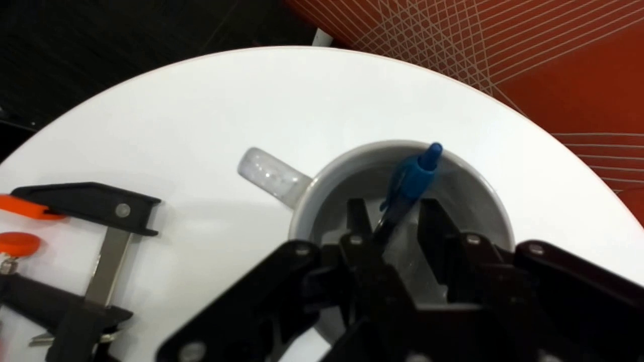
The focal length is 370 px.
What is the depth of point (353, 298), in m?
0.100
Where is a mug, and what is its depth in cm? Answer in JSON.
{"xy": [354, 177], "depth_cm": 15.8}
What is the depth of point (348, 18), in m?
0.600
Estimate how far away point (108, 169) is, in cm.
26.9
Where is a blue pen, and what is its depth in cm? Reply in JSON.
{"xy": [412, 177], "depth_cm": 14.3}
